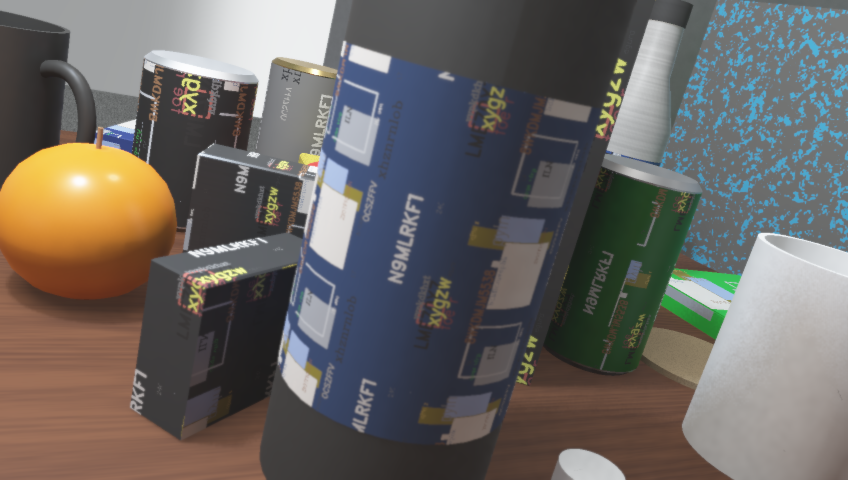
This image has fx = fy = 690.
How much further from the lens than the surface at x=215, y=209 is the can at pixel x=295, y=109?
around 0.302 metres
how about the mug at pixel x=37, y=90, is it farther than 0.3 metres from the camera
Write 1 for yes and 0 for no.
1
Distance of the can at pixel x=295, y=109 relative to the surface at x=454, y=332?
around 0.460 metres
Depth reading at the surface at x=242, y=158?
around 0.330 metres
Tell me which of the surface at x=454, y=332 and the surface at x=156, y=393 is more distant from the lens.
the surface at x=156, y=393
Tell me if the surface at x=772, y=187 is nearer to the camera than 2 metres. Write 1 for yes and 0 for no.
1
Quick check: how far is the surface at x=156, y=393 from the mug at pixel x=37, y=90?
around 0.246 metres
